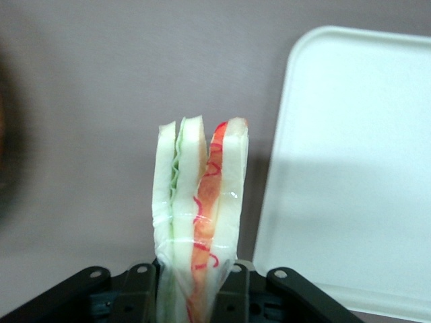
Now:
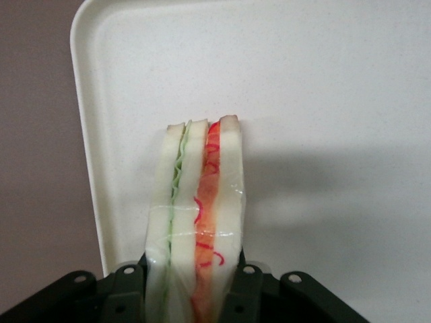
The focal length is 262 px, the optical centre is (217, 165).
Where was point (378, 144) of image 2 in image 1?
out of view
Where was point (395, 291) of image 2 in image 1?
out of view
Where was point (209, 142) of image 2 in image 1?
moved
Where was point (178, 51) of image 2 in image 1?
[359, 81]
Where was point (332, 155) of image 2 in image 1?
out of view
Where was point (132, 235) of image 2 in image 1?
[283, 205]
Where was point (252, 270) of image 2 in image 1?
on the gripper
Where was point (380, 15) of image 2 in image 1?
out of view
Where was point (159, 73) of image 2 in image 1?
[340, 93]
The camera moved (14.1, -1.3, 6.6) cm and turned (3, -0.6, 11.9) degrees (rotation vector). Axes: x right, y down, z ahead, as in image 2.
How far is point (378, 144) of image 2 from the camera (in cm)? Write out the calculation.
Match in image 1: out of view, so can't triangulate
Depth ~ 17.8 cm
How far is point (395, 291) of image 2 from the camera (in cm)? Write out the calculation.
Match in image 1: out of view, so can't triangulate
Depth ~ 19.3 cm
